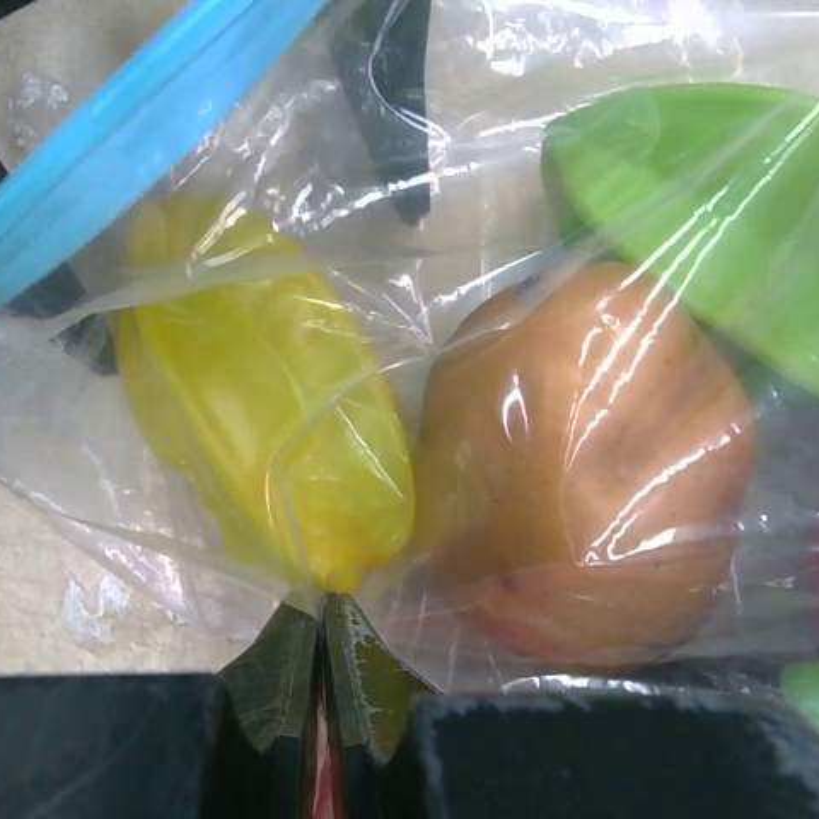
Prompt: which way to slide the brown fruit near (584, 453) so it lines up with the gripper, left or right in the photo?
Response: Left.

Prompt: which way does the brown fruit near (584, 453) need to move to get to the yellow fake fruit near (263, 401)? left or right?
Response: Left.

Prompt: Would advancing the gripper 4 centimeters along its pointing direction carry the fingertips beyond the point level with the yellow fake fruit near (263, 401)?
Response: Yes.

